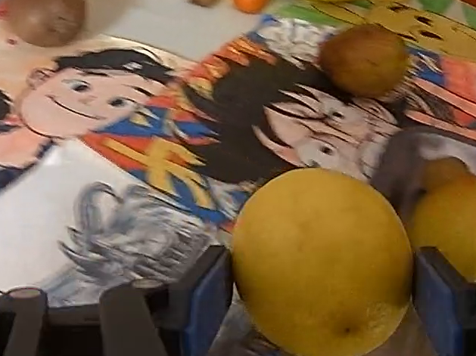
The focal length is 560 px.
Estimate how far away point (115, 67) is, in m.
0.356
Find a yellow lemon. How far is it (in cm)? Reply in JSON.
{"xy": [471, 224], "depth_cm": 23.0}
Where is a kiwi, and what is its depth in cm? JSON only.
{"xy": [45, 7], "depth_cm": 32.9}
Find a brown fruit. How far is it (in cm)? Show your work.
Pixel: (365, 60)
Endpoints: (338, 32), (395, 89)
Span in pixels = sqrt((395 - 338)^2 + (89 - 32)^2) = 81 px
Actual span: about 5.6 cm
Depth = focal length * actual span / span in pixels = 560 * 5.6 / 81 = 38.7 cm
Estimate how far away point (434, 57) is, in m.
0.450
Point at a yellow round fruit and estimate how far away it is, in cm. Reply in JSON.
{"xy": [322, 263], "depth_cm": 13.9}
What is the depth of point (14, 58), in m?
0.329
